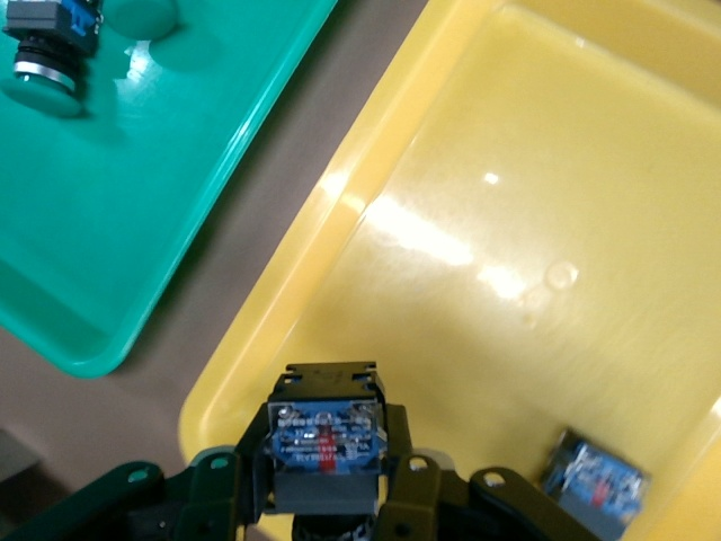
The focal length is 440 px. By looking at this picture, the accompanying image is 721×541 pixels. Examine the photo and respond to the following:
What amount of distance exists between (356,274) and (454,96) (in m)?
0.112

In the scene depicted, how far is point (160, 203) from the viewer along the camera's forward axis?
264 mm

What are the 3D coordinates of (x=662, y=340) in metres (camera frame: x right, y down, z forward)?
(0.156, 0.036, 0.225)

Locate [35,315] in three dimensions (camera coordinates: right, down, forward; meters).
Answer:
(-0.198, 0.026, 0.260)

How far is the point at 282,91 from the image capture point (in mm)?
254

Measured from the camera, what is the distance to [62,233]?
10.77 inches

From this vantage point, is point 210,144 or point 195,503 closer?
point 195,503

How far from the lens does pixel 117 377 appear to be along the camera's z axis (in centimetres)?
27.0

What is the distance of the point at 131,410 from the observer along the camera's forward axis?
268mm

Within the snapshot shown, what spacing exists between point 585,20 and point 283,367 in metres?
0.247

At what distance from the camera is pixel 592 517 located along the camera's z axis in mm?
204

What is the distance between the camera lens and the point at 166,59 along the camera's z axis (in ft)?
0.870

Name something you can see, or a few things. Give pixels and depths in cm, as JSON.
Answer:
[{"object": "button", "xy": [45, 90], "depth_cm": 25.1}, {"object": "yellow tray", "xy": [541, 224], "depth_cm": 23.3}]

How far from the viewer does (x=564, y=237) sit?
0.759 ft

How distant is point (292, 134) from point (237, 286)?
9.5cm

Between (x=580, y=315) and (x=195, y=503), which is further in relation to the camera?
(x=580, y=315)

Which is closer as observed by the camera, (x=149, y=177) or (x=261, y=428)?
(x=261, y=428)
